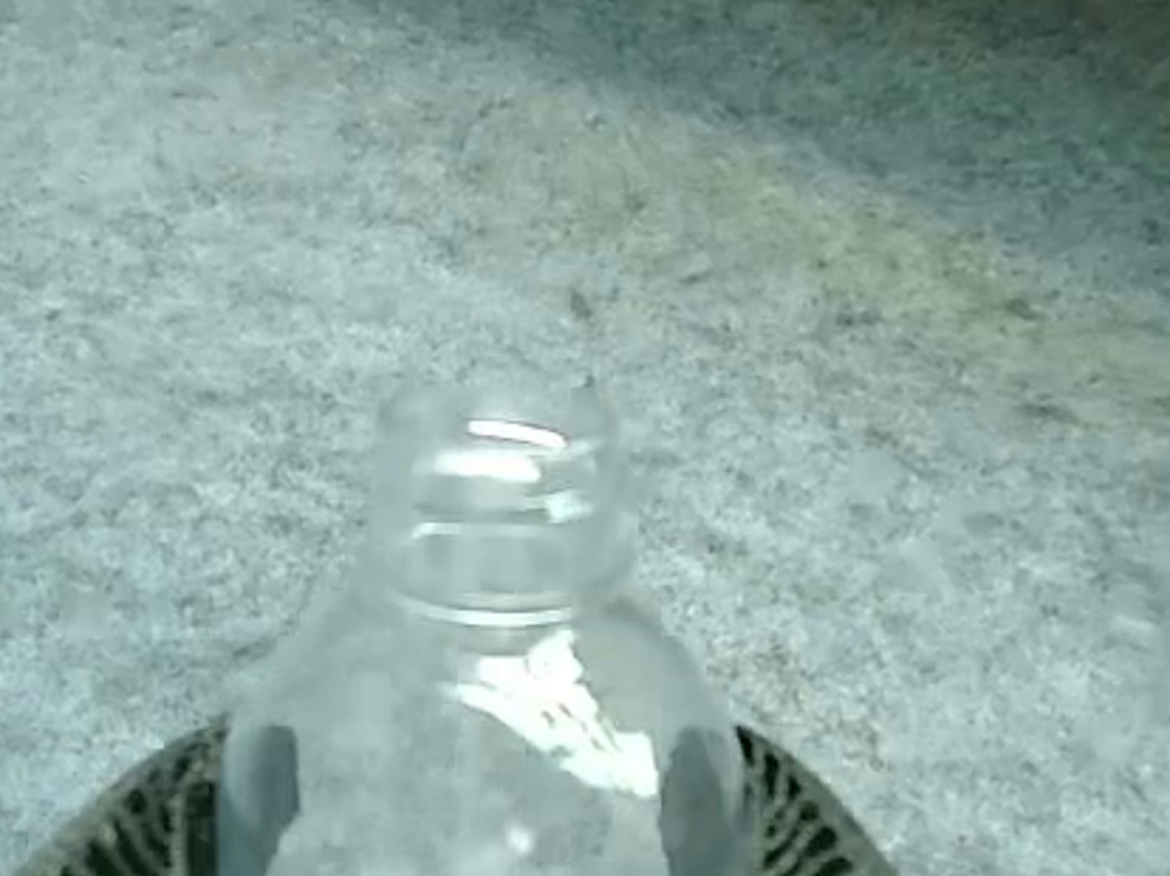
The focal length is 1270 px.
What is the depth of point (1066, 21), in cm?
31.9
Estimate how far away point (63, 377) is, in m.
0.262
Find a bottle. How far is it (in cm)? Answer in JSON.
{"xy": [481, 854], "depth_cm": 10.2}
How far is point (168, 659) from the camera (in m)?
0.222
